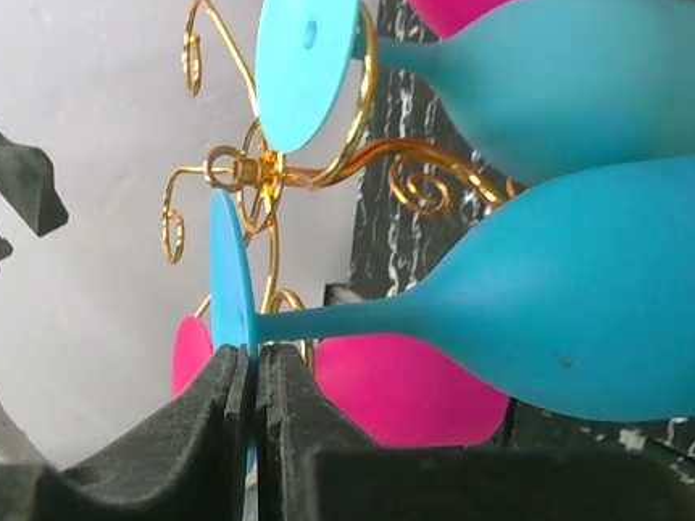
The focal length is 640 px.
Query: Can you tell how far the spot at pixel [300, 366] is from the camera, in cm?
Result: Roughly 12.4cm.
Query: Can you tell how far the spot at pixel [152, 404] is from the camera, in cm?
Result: Roughly 86.1cm.
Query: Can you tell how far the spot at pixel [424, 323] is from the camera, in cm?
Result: Roughly 17.8cm.
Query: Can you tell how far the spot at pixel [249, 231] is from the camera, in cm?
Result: Roughly 31.0cm.
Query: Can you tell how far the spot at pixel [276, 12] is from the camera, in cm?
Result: Roughly 22.3cm.
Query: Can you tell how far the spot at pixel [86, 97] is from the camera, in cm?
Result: Roughly 74.8cm.
